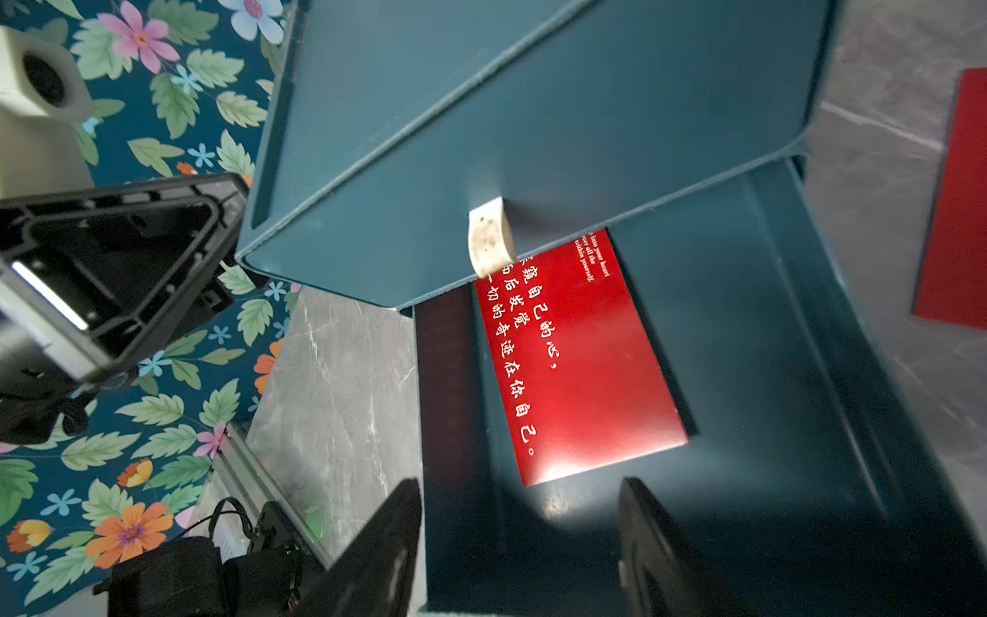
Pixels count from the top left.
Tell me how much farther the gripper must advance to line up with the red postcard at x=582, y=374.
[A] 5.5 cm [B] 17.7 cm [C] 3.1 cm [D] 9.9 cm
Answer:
D
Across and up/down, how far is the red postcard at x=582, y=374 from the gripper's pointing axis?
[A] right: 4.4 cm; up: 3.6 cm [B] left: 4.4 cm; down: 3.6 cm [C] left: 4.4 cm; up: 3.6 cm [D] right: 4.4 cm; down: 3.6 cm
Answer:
D
